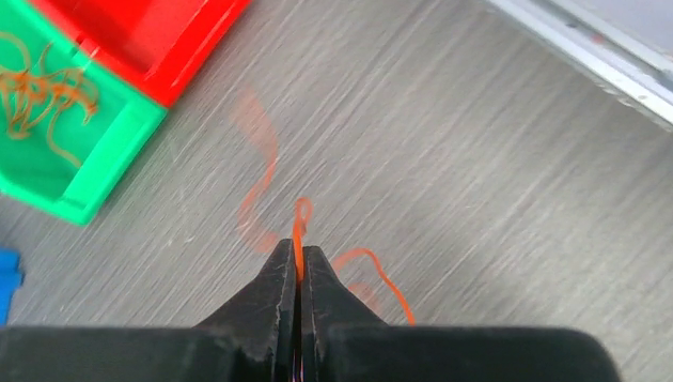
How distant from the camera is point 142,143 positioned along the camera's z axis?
362mm

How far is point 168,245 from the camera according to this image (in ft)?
1.234

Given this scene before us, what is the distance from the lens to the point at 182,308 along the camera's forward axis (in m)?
0.367

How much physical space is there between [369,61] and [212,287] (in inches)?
8.43

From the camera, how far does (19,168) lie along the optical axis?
1.161 ft

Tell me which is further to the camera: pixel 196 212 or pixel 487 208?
pixel 196 212

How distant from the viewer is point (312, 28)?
0.368 meters

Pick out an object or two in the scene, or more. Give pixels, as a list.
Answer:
- orange-red strand (302, 213)

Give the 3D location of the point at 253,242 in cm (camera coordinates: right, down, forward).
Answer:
(-6.5, 4.0, 35.8)

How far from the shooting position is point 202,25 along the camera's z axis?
34.7 cm

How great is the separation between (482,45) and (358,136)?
0.108m

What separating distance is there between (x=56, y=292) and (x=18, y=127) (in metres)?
0.151

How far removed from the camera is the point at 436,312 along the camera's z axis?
32.0 cm

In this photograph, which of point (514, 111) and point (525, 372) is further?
point (514, 111)

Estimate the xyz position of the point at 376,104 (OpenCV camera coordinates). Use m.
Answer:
(0.029, -0.064, 0.348)

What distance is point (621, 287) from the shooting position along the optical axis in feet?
0.973

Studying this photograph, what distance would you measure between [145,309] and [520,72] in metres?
0.342

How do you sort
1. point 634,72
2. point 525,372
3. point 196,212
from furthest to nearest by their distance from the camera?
1. point 196,212
2. point 634,72
3. point 525,372
